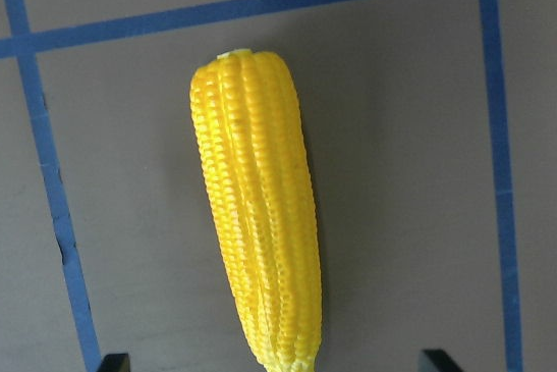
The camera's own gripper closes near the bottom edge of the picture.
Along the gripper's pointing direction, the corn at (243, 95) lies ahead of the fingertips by 4.8 centimetres.
